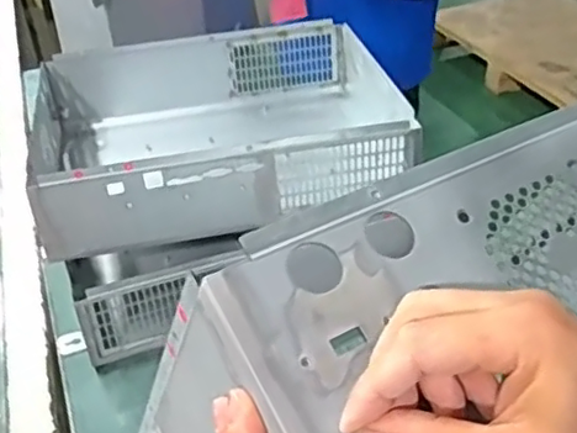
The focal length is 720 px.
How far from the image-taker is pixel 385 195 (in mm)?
315

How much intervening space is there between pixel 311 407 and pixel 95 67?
2.681ft

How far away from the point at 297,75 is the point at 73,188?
1.397 feet

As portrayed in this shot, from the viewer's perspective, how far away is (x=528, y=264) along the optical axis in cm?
31.4

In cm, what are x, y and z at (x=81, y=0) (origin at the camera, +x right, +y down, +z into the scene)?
(-30.0, -31.3, 106.1)

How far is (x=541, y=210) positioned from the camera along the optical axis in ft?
1.082

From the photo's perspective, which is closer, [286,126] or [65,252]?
[65,252]

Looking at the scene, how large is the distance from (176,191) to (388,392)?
0.541 metres

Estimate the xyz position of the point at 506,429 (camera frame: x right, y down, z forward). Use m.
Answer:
(0.069, 0.067, 0.226)

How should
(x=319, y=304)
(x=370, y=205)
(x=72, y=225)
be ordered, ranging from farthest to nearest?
(x=72, y=225), (x=370, y=205), (x=319, y=304)

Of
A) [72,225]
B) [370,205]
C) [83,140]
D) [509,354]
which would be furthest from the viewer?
[83,140]

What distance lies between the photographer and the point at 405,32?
1.312 m

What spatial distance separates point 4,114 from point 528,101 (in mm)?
1954

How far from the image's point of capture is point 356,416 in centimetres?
24.9

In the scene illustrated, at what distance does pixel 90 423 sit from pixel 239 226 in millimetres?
262

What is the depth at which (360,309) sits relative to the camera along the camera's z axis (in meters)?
0.285

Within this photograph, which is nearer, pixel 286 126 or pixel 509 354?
pixel 509 354

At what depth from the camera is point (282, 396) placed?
0.260m

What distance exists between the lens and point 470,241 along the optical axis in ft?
1.031

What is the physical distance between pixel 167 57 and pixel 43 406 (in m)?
0.486

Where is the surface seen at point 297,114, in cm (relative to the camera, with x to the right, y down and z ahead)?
(1.4, -14.6, 104.1)

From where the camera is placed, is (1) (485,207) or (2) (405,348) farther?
(1) (485,207)

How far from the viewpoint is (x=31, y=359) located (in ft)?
2.697
